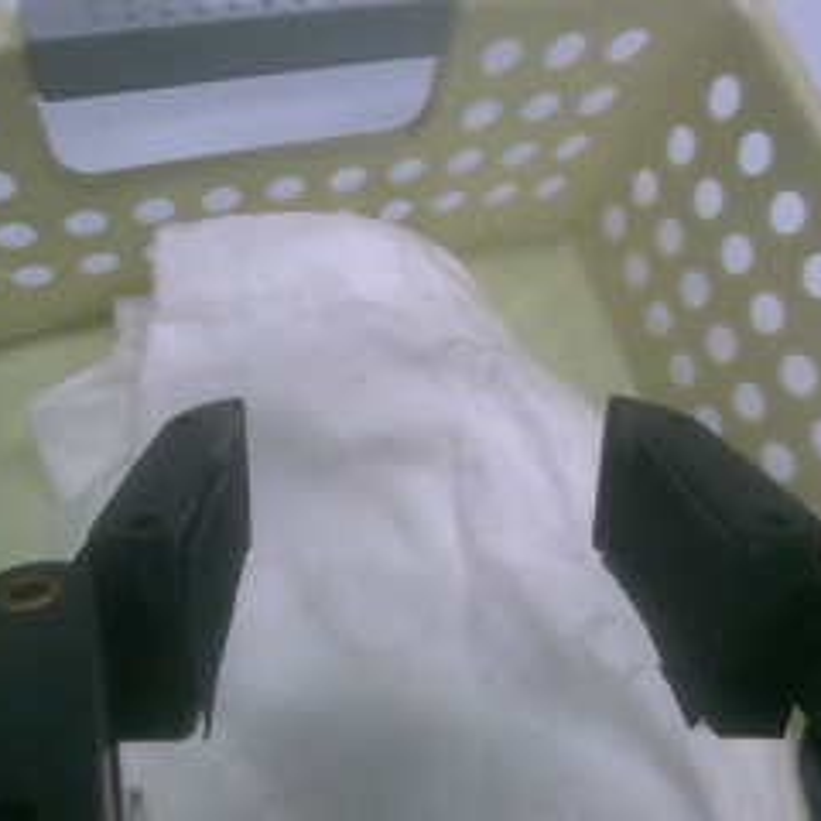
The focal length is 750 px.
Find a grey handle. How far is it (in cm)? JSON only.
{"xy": [114, 46], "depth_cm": 12.6}
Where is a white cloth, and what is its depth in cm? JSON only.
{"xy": [446, 692], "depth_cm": 13.1}
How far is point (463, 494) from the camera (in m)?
0.151
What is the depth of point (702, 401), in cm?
18.5
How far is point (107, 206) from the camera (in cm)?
16.0
